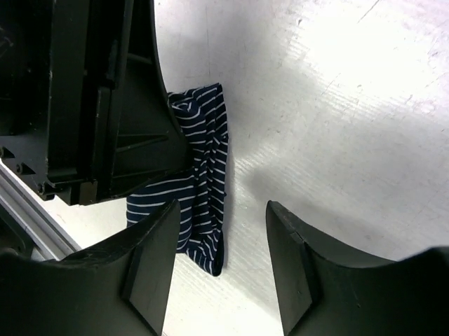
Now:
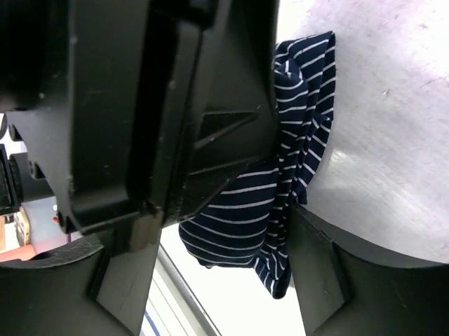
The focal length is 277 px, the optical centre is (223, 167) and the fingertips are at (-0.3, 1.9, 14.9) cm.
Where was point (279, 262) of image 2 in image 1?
[212, 246]
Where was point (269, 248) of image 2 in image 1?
[200, 235]
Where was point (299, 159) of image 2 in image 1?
[208, 165]
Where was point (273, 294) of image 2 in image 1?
[213, 273]
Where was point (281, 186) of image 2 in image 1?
[200, 188]
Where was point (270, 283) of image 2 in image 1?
[208, 265]
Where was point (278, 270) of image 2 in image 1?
[212, 252]
